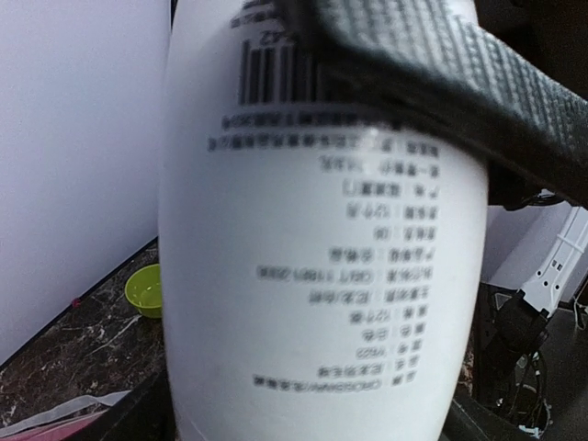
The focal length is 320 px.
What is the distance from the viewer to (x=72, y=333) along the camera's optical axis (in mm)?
449

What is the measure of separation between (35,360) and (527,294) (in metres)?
0.776

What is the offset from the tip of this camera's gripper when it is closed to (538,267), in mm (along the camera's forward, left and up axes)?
(248, -352, -11)

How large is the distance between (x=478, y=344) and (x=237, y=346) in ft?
1.897

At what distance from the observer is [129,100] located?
0.564 m

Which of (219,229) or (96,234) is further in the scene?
(96,234)

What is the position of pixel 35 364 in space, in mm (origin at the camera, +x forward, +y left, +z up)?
(376, 424, -241)

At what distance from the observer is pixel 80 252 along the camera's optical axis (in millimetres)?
536

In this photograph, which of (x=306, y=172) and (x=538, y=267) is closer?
(x=306, y=172)

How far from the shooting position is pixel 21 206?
1.301 ft

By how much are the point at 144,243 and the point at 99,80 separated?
1.281 ft

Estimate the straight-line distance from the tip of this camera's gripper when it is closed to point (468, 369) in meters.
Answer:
0.480

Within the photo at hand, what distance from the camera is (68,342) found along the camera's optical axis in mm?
430

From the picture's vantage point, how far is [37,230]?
434mm

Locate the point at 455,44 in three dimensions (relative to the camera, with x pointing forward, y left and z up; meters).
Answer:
(0.033, -0.022, 0.023)

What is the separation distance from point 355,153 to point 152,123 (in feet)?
2.349

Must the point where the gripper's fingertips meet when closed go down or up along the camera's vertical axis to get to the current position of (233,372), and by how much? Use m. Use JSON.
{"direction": "up", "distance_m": 0.031}

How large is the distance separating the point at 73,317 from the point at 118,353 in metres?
0.139

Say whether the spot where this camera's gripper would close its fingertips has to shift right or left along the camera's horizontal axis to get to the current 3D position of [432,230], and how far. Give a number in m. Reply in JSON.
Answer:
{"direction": "right", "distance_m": 0.018}

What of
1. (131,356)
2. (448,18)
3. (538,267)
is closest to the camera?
(448,18)

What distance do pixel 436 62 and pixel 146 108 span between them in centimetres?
70.7

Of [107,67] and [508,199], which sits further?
[107,67]

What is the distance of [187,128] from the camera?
0.045 m

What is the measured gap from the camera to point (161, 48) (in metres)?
0.595

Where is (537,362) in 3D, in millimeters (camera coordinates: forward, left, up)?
(386, -435, -243)

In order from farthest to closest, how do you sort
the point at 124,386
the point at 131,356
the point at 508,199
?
the point at 131,356 > the point at 124,386 > the point at 508,199

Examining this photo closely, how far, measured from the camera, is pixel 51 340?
425 mm
